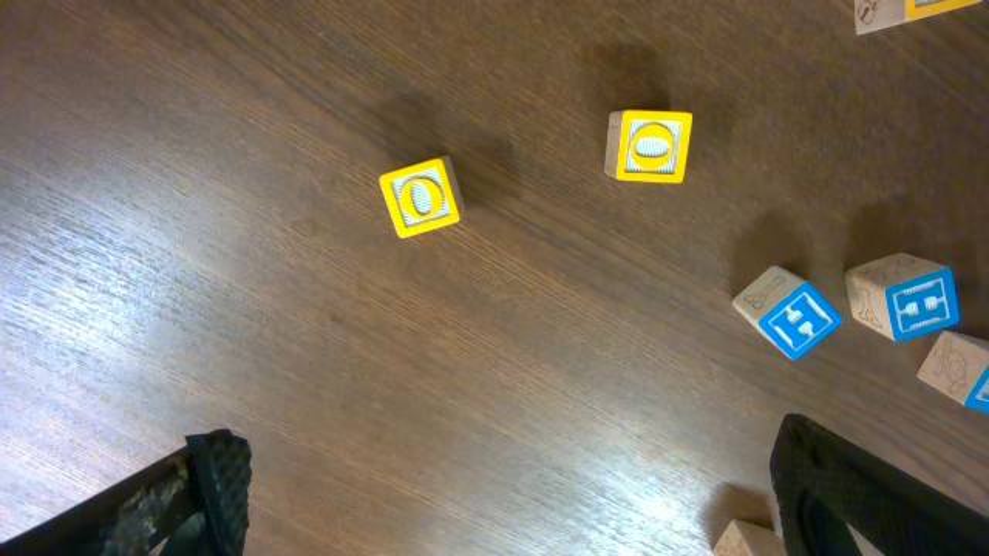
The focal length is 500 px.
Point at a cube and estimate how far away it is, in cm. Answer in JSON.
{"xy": [784, 308], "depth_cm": 23.8}
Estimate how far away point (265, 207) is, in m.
0.265
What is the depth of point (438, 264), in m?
0.270
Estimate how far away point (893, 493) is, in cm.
6.7
